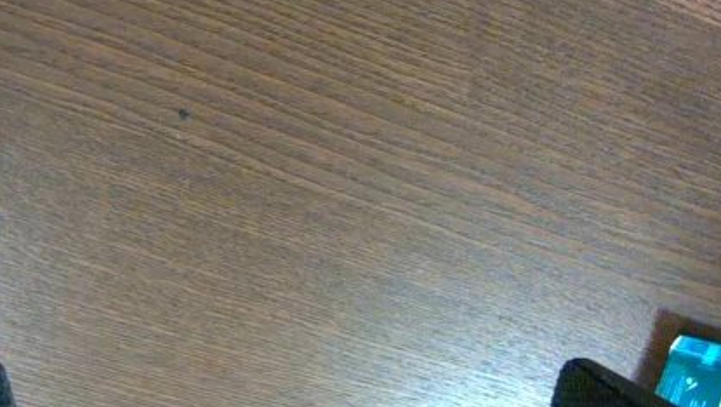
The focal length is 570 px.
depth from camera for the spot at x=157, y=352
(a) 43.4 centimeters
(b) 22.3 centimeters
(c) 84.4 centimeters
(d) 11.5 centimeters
b
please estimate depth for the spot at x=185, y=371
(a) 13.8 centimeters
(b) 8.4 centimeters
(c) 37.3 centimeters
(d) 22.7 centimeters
d
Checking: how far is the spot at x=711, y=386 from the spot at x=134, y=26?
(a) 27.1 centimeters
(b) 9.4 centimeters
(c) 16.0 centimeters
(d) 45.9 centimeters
a
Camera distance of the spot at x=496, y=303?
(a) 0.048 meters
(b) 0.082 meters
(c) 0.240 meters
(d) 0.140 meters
c
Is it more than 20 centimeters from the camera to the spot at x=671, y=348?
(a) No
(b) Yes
b
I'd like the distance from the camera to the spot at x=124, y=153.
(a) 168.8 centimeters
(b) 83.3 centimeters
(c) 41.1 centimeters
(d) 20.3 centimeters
d
